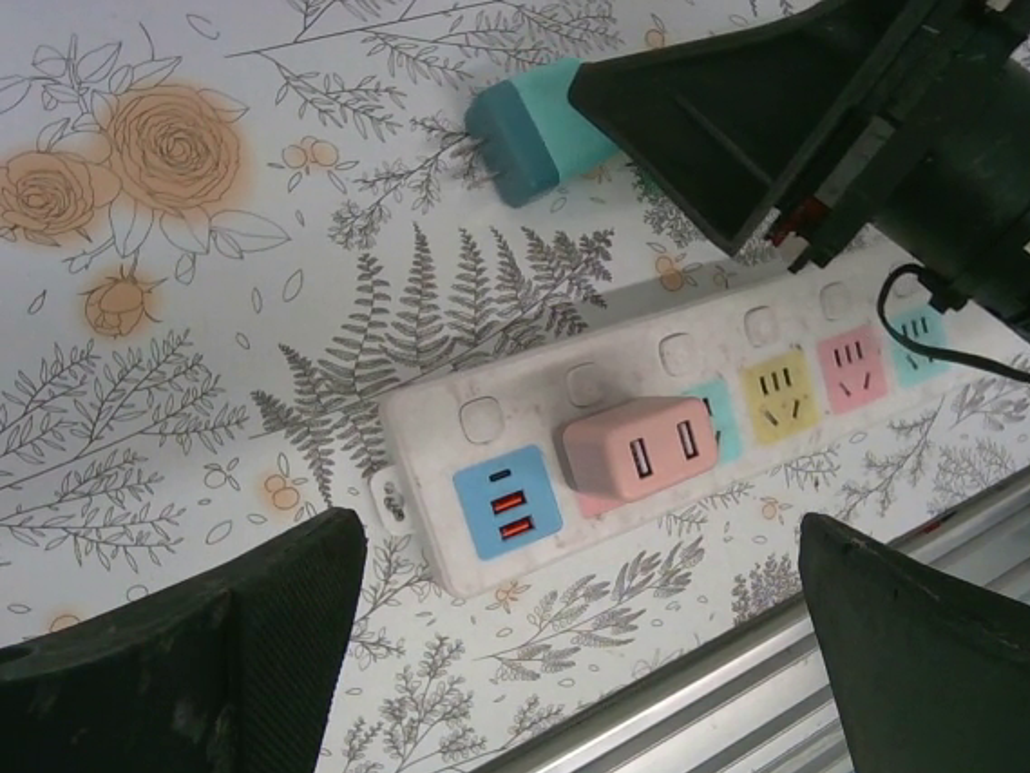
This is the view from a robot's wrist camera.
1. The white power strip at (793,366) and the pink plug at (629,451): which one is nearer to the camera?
pink plug
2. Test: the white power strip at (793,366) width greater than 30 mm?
yep
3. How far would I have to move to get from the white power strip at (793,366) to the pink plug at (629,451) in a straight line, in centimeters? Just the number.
11.6
